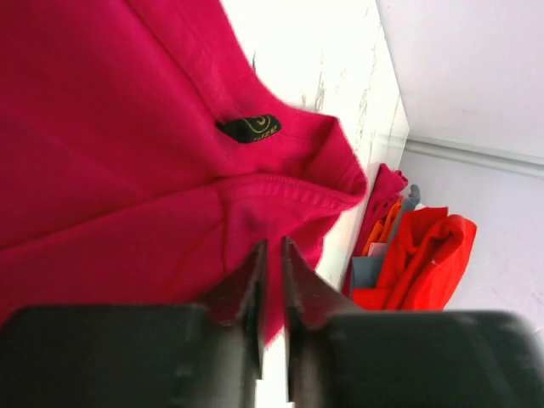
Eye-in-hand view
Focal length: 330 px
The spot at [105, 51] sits 6.7 cm from the camera.
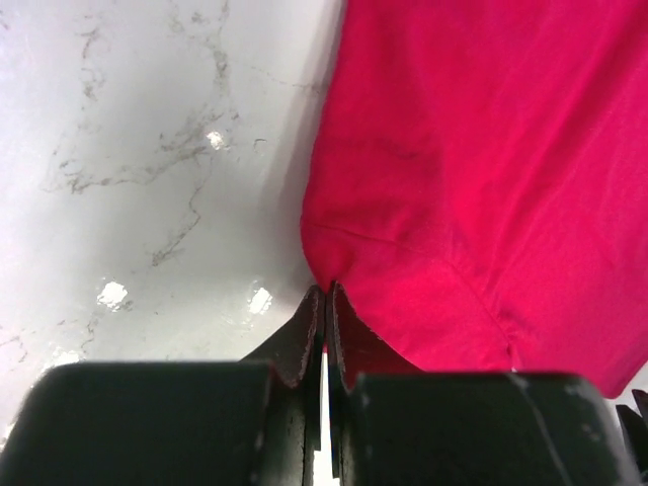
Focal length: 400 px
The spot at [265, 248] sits 14.1 cm from the camera.
